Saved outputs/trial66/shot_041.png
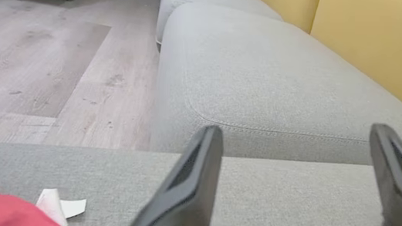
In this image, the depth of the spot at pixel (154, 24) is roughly 2504 mm.
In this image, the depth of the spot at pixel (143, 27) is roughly 2375 mm.
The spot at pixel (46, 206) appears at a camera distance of 280 mm.
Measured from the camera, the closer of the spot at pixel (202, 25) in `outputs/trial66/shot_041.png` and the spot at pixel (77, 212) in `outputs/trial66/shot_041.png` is the spot at pixel (77, 212) in `outputs/trial66/shot_041.png`.
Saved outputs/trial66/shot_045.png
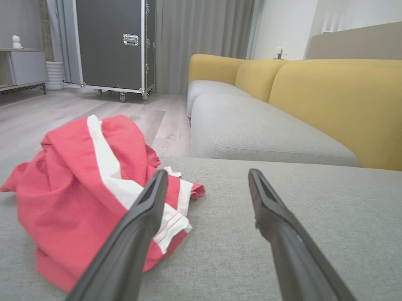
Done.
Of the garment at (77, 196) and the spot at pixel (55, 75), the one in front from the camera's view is the garment at (77, 196).
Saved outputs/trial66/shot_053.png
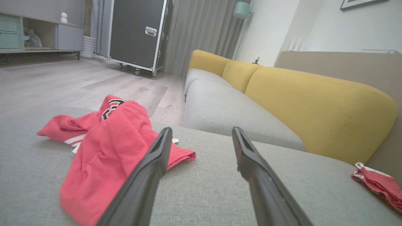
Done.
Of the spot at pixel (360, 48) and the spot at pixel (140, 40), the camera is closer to the spot at pixel (360, 48).
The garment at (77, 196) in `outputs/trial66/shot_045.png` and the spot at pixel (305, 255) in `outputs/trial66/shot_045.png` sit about 197 mm from each other.
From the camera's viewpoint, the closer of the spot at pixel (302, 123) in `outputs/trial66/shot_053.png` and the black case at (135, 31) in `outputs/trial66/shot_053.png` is the spot at pixel (302, 123) in `outputs/trial66/shot_053.png`.
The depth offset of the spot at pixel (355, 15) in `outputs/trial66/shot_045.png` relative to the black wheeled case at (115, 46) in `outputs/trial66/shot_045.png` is -752 mm.
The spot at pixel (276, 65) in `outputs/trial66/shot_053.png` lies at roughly 1786 mm from the camera.
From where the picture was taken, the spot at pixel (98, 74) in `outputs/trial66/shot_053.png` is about 1930 mm away.
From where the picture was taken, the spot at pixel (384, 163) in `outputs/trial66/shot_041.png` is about 85 mm away.
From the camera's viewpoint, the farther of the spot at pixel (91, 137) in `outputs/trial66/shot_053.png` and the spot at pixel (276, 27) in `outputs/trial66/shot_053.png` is the spot at pixel (276, 27) in `outputs/trial66/shot_053.png`.
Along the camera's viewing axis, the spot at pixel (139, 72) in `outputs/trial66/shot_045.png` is 2389 mm out.
